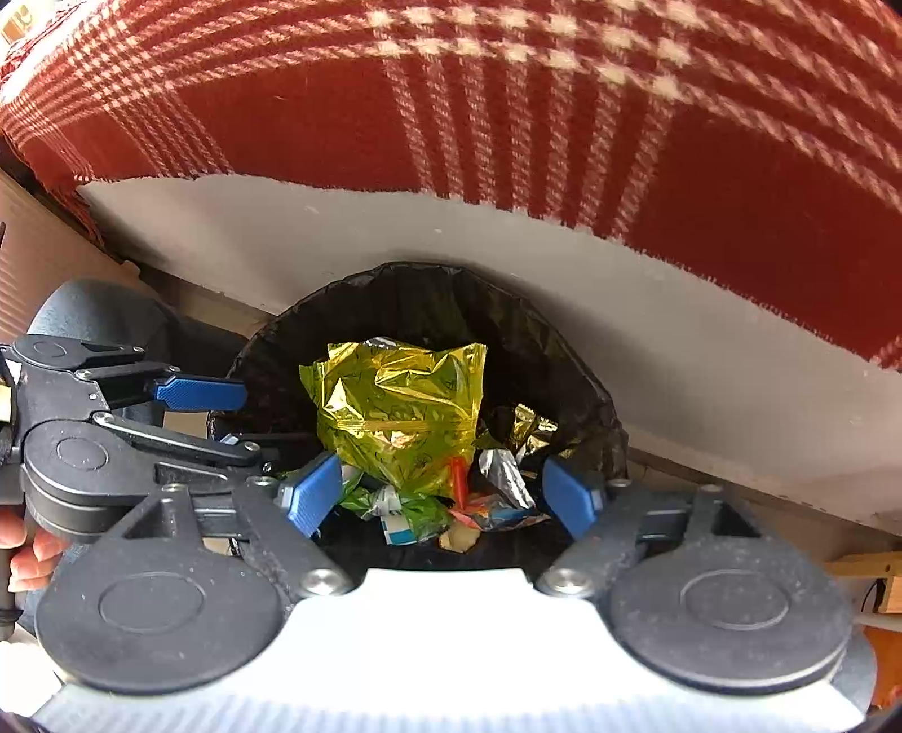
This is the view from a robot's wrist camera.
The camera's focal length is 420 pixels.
> Suppose the crumpled yellow foil wrapper located at (394, 411) leans over sideways onto the black liner. Which side of the crumpled yellow foil wrapper located at (394, 411) should be propped, left or right, camera's view?
[A] right [B] left
[A]
> If the black liner slid into the crumpled yellow foil wrapper located at (394, 411), which way would the crumpled yellow foil wrapper located at (394, 411) get knocked from the camera's view, left or right?
[A] right [B] left
[B]
